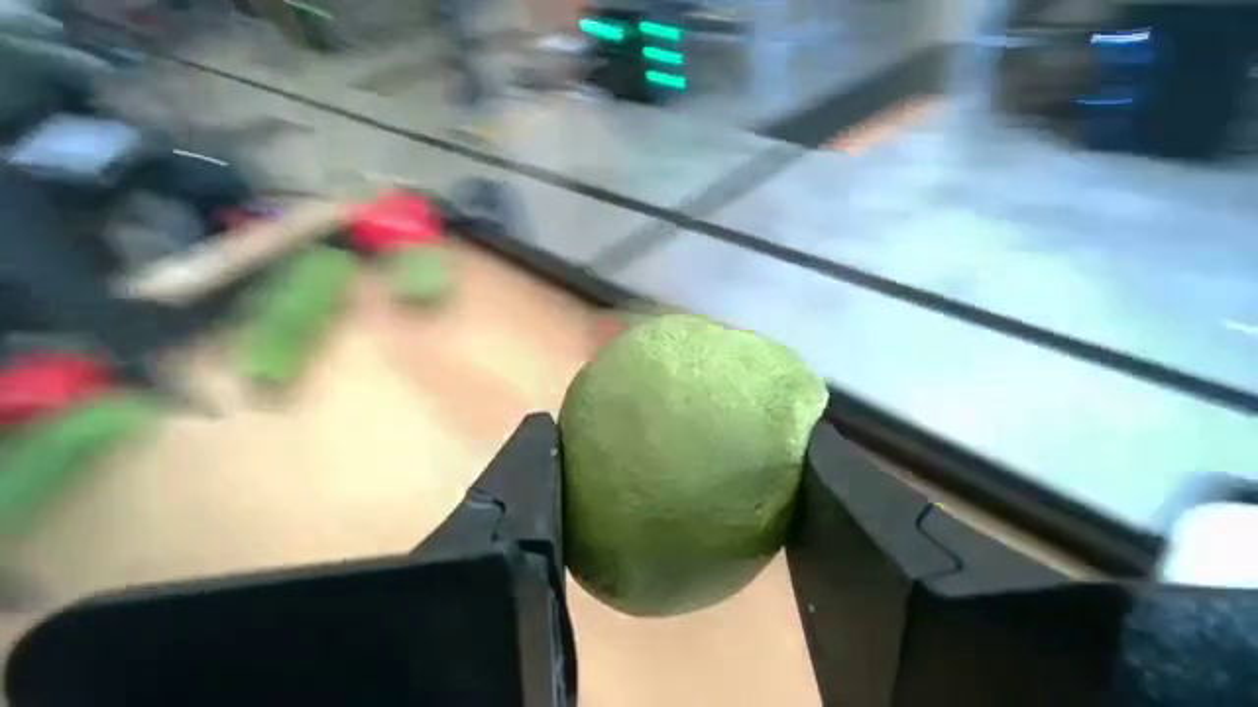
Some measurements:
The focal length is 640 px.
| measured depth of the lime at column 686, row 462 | 4 inches |
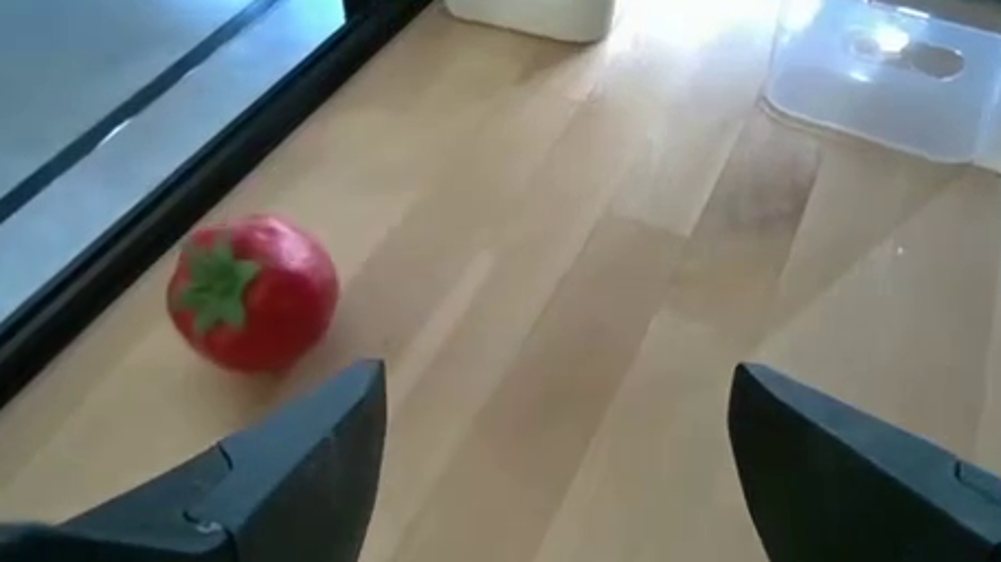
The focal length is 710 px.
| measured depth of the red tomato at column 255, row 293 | 12 inches |
